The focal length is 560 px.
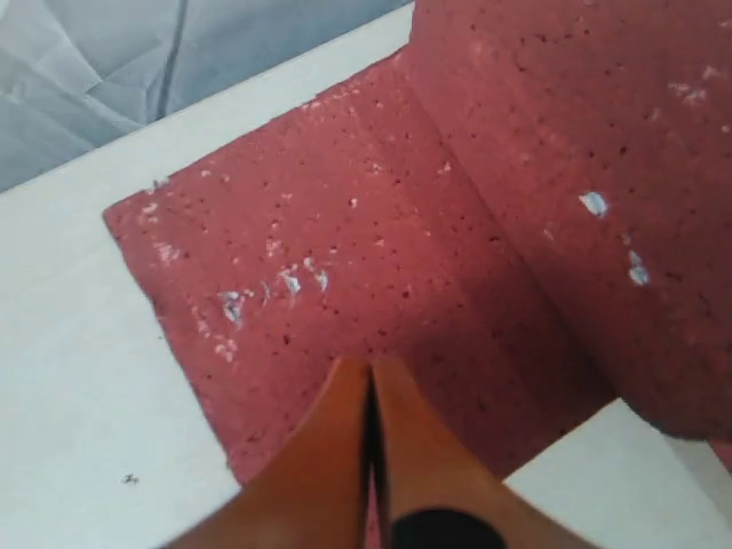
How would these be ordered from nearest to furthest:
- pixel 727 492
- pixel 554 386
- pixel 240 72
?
1. pixel 554 386
2. pixel 727 492
3. pixel 240 72

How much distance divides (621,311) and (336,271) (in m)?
0.072

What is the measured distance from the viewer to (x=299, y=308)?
0.503 ft

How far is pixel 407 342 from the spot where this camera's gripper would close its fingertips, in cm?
3.3

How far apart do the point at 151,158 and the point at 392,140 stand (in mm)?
172

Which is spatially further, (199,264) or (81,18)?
(81,18)

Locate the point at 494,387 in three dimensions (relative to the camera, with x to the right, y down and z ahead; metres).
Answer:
(0.034, 0.036, 0.146)

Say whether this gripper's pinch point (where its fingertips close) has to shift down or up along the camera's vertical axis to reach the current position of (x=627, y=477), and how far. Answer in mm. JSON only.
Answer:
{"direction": "down", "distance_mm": 62}

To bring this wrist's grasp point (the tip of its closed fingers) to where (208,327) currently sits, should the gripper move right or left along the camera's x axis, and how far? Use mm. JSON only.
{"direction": "left", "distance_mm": 44}

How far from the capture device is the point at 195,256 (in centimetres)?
15.9

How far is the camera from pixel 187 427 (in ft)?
0.806

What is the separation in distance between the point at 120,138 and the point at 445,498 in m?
0.281

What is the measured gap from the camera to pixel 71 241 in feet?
0.908

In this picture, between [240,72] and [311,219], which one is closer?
[311,219]

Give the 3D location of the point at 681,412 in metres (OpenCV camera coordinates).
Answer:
(0.066, 0.034, 0.119)

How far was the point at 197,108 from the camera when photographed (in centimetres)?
30.3

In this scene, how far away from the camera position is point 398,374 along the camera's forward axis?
0.341 feet

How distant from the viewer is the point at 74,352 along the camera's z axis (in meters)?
0.258

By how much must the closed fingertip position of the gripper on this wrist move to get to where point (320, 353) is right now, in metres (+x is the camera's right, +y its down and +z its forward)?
(-0.013, -0.004, 0.030)

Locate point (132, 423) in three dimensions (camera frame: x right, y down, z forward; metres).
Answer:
(-0.101, 0.076, 0.247)

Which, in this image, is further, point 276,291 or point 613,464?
point 613,464

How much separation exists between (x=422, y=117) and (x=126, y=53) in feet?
0.586

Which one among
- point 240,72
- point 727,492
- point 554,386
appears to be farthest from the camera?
point 240,72

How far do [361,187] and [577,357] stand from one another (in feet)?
0.245

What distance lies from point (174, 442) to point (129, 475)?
22 mm

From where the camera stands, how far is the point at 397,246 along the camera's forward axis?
159mm

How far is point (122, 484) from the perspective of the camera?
239mm
